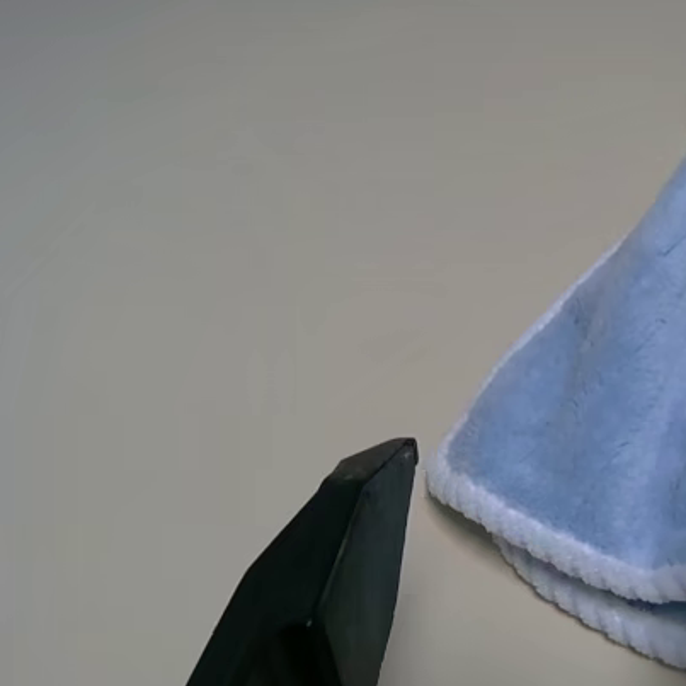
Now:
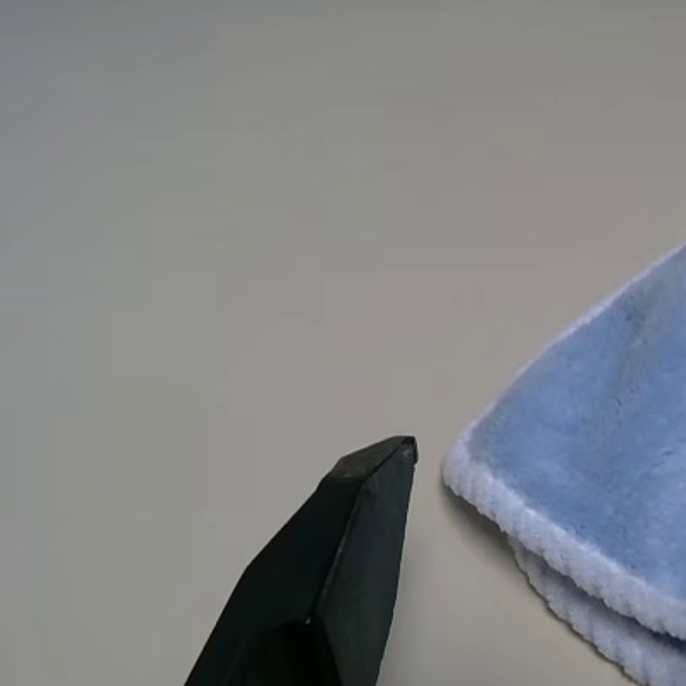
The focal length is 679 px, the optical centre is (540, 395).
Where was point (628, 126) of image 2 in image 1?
[557, 127]
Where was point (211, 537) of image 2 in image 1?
[222, 570]
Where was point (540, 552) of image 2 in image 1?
[523, 545]
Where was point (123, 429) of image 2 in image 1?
[121, 481]
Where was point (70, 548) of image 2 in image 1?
[93, 599]
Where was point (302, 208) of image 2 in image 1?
[256, 246]
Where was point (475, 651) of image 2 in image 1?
[476, 638]
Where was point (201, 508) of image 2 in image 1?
[208, 544]
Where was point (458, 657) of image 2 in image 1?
[462, 646]
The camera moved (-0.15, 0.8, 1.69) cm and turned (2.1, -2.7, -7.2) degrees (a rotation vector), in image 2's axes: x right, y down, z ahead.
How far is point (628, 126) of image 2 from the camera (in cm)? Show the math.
Same point in image 1: (557, 127)
Lens distortion: small
Corrected for the turn = (557, 127) rotated by (-2.1, 2.7, 7.2) degrees = (620, 161)
Disparity in y = 161 − 126 = 35 px
Pixels from centre = 161 − 395 = -234 px
Depth = (focal length × move down − pixels from centre × move ahead) ÷ disparity = (679 × 0.8 − (-234) × 1.69) ÷ 35 = (543.2 − (-395.46)) ÷ 35 = 938.66 ÷ 35 = 26.8 cm
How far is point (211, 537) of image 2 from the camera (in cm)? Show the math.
Same point in image 1: (222, 570)
Lens distortion: small
Corrected for the turn = (222, 570) rotated by (-2.1, 2.7, 7.2) degrees = (237, 554)
Disparity in x = 237 − 211 = 26 px
Pixels from centre = 237 − 540 = -303 px
Depth = (focal length × move right − pixels from centre × move ahead) ÷ disparity = (679 × (-0.15) − (-303) × 1.69) ÷ 26 = (-101.85 − (-512.07)) ÷ 26 = 410.22 ÷ 26 = 15.8 cm
